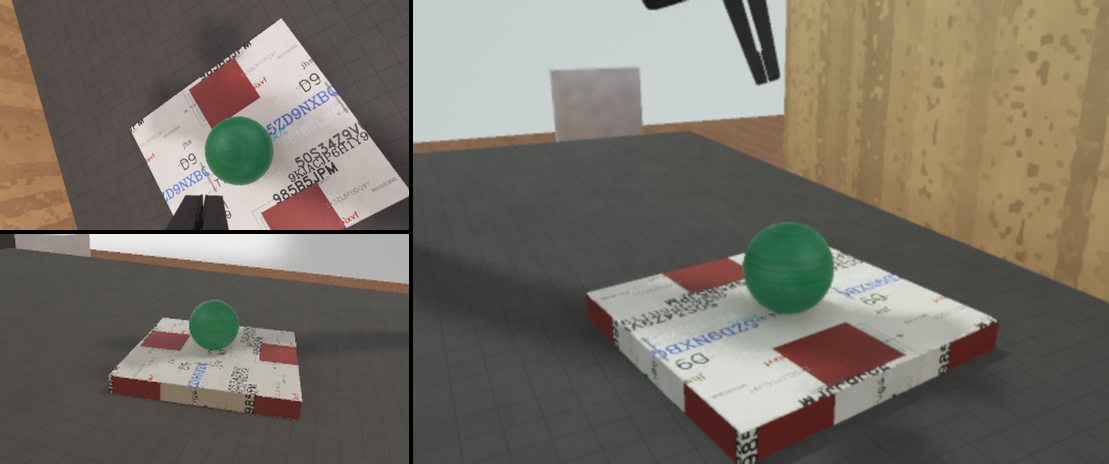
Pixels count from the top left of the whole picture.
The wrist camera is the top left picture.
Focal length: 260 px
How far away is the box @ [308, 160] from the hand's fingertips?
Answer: The separation between the fingertips and the box @ [308, 160] measures 172 mm.
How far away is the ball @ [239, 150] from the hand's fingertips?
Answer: The separation between the fingertips and the ball @ [239, 150] measures 101 mm.
